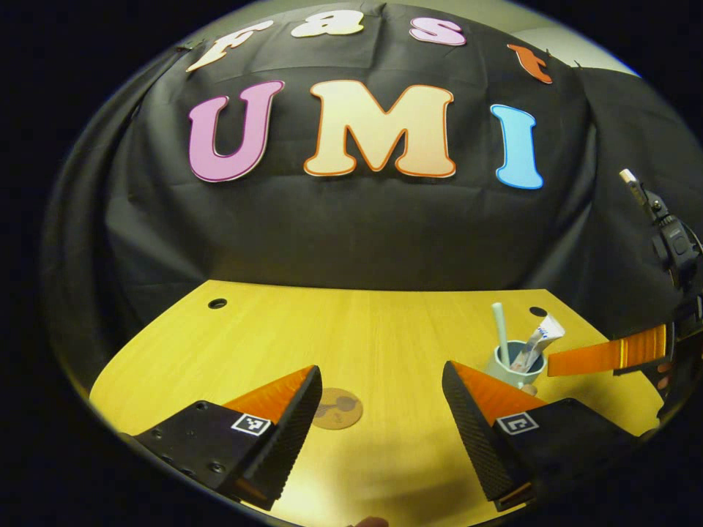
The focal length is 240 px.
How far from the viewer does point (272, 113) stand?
43.6 cm

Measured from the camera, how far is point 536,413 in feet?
0.172

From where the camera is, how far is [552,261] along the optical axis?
0.535 metres

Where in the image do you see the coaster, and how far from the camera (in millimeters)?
(337, 408), 261 millimeters

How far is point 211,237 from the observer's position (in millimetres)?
580

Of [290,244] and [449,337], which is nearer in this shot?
[449,337]

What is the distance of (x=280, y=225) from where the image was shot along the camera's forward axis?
22.07 inches

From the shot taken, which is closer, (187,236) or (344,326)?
(344,326)

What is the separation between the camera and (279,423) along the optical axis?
74 millimetres

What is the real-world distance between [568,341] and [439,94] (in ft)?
2.433

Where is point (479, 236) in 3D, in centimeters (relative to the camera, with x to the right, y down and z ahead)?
(32.9, -8.2, 54.0)

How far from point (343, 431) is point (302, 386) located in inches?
7.74

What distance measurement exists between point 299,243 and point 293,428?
1.734 feet

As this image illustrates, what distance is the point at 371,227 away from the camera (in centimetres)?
55.3

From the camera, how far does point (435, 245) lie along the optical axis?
0.559 metres

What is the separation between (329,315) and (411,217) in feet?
1.062

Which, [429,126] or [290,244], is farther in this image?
[290,244]

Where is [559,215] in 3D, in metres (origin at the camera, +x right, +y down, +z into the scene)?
(0.614, -0.173, 0.484)
